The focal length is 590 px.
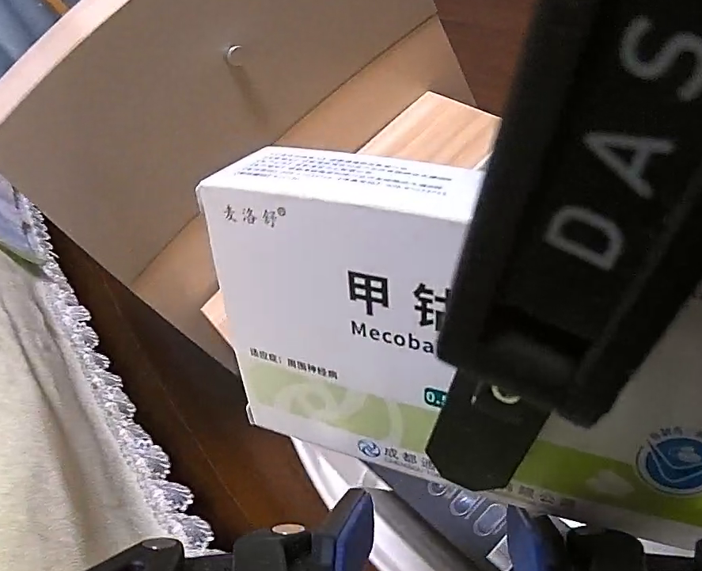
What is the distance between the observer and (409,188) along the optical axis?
98mm

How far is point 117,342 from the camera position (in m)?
0.97

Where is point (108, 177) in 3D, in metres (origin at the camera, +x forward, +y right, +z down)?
(0.461, -0.203, -0.092)

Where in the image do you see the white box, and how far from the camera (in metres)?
[333,312], 0.109 metres

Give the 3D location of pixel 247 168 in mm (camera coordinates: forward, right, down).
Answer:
(114, -21, -23)

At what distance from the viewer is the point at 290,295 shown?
0.367 ft

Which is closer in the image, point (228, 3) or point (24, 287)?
point (228, 3)

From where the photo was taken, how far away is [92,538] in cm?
35.6

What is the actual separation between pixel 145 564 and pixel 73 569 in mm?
286

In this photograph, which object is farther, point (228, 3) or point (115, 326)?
point (115, 326)

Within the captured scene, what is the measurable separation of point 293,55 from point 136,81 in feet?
0.49

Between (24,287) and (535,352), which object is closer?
(535,352)

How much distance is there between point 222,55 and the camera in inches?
18.71

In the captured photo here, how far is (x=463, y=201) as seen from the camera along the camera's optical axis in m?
0.09

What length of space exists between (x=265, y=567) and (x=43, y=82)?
0.43 m

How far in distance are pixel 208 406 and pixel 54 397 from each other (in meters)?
0.35

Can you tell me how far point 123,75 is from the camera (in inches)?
16.87

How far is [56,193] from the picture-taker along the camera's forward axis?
17.17 inches

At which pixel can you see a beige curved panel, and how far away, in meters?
(202, 48), 0.459 meters
